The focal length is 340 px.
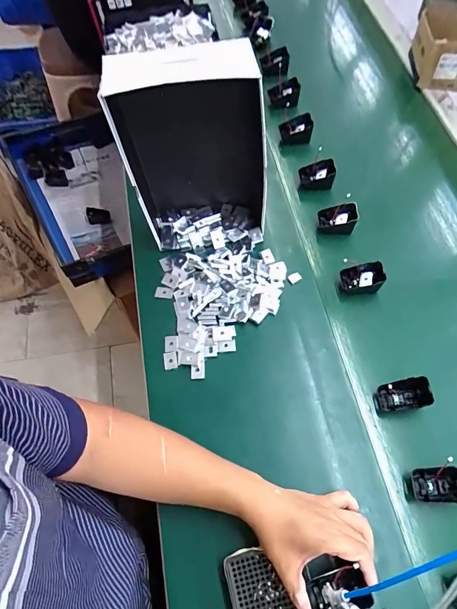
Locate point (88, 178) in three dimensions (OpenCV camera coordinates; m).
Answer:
(-0.459, -0.391, 1.331)

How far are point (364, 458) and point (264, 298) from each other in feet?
0.94

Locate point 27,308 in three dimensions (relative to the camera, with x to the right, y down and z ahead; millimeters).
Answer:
(-757, 47, 1412)

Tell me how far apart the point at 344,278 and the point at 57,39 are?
160.9cm

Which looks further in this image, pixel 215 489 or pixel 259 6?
pixel 259 6

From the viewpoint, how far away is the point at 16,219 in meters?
1.38

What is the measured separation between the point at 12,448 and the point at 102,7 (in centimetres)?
102.5

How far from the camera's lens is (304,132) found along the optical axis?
0.80m

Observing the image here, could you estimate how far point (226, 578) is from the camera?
0.34m

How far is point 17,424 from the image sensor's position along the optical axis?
301 millimetres

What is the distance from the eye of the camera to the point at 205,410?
53.7 cm

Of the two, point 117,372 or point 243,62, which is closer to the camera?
point 243,62

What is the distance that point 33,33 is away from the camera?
1.81 meters

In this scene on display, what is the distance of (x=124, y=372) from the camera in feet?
4.45

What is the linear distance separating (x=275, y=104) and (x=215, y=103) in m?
0.41

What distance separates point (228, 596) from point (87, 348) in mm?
1143

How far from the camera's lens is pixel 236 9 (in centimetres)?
113.3

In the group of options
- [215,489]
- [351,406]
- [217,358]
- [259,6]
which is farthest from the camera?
[259,6]

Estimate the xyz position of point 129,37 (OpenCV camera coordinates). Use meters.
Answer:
(-0.197, -0.531, 0.883)

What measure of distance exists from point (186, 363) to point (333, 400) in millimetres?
226

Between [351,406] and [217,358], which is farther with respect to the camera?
[217,358]

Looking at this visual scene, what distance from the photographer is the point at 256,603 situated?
12.78 inches

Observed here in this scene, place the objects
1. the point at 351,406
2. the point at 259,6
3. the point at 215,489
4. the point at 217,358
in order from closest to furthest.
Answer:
1. the point at 215,489
2. the point at 351,406
3. the point at 217,358
4. the point at 259,6
